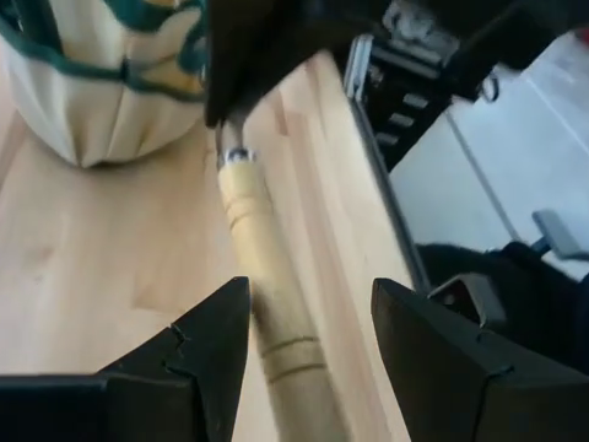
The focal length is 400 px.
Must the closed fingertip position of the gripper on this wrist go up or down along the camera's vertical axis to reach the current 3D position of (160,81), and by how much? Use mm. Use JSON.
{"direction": "up", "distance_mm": 105}

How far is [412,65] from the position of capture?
65.9 cm

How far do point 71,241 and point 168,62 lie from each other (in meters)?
0.13

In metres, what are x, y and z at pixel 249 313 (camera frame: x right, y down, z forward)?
(-0.011, 0.023, 0.098)

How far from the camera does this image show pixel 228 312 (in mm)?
82

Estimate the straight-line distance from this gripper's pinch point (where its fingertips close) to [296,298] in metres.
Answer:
0.007

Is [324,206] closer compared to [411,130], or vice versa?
[324,206]

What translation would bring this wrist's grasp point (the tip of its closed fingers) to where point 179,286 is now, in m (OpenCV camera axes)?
(-0.084, 0.025, 0.160)

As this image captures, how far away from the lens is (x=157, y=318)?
24.9 centimetres

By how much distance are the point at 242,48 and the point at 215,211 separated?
0.21 meters

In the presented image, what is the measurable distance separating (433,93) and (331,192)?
0.40 metres

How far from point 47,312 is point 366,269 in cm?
25.3

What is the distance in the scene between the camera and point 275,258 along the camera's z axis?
118mm

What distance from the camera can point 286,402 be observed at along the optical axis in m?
0.10

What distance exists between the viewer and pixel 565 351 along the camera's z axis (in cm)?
53.0

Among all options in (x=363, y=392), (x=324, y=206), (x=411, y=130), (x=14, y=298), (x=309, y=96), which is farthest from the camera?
(x=411, y=130)

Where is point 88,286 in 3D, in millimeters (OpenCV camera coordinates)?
(-128, 41, 241)

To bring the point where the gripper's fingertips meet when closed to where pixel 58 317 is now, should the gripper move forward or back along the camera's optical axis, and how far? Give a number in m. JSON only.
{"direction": "forward", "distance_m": 0.112}

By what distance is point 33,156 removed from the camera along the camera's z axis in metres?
0.29

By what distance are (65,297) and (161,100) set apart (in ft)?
0.45

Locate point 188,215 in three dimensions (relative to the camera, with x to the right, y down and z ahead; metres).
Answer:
(-0.084, -0.004, 0.312)

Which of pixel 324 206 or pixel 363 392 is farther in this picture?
pixel 324 206

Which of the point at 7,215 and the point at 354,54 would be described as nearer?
the point at 7,215

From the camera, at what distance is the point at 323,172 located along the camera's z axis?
1.419ft

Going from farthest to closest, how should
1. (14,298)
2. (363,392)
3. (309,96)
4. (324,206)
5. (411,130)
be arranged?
(411,130) > (309,96) > (324,206) > (363,392) > (14,298)

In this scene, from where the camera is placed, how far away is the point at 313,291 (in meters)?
0.32

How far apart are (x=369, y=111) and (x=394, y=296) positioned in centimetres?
65.7
